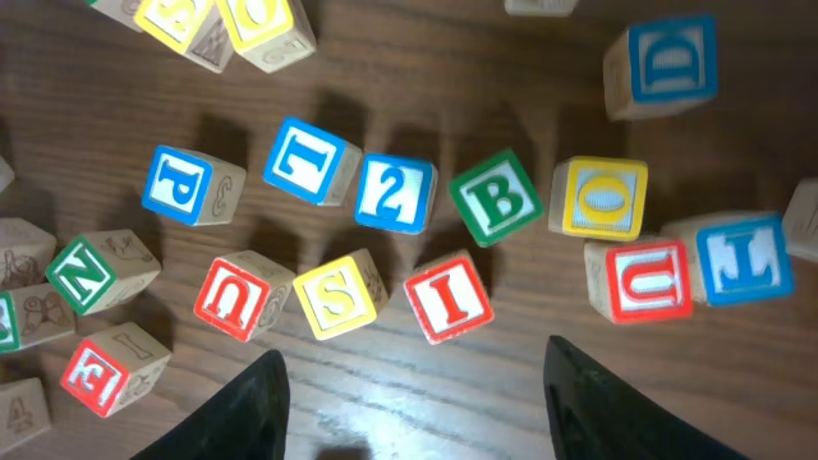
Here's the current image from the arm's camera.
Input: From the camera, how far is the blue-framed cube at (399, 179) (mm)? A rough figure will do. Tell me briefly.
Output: Looks like 173 millimeters.
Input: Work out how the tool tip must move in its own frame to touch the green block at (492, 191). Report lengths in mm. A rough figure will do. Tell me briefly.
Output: It needs 35 millimeters right, 15 millimeters up and 88 millimeters forward.
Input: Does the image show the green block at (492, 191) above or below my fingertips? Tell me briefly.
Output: In the image, the green block at (492, 191) is above the fingertips.
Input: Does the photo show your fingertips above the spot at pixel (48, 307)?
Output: No.
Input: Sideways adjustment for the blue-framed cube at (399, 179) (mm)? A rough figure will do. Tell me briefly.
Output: Something like 3 millimeters left.
